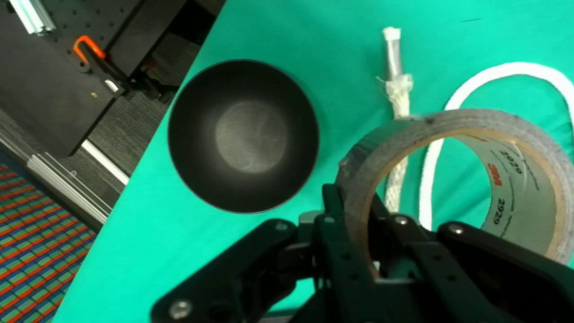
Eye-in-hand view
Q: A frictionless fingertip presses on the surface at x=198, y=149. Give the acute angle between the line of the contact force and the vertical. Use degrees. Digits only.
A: 65
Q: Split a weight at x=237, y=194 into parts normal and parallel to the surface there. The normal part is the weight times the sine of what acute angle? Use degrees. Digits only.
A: 19
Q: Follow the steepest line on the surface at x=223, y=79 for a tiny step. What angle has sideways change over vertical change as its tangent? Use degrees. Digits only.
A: 27
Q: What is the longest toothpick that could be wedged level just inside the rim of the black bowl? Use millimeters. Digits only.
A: 159
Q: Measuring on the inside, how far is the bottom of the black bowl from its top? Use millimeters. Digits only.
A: 61
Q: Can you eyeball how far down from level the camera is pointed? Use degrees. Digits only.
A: 80
